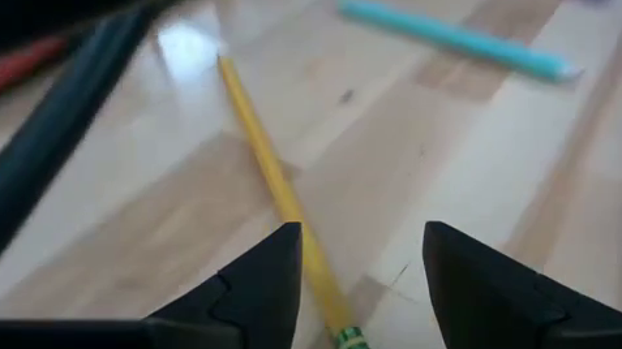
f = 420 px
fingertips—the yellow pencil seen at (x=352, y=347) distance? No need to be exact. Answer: approximately 1 inch
